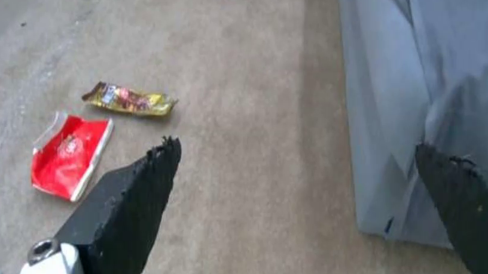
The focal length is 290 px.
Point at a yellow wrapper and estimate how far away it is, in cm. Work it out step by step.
Pixel: (111, 97)
Opposite edges: (127, 112), (131, 90)
Size in the image = √((131 − 127)² + (112 − 90)²) = 22 px
True size ≈ 4.9 cm
Depth = focal length × true size ÷ size in the image = 290 × 4.9 ÷ 22 = 64.6 cm
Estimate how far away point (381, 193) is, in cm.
43.9
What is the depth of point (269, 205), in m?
0.549
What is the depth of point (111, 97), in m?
0.646
